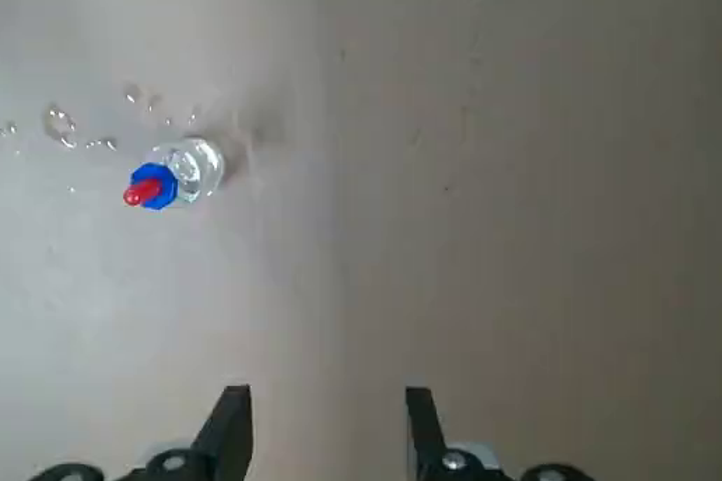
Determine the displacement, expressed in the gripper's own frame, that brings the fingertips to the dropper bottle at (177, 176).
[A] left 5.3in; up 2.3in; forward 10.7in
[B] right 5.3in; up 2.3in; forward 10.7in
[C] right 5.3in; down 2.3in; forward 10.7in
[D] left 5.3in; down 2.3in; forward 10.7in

A

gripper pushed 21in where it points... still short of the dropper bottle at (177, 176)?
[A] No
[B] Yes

A

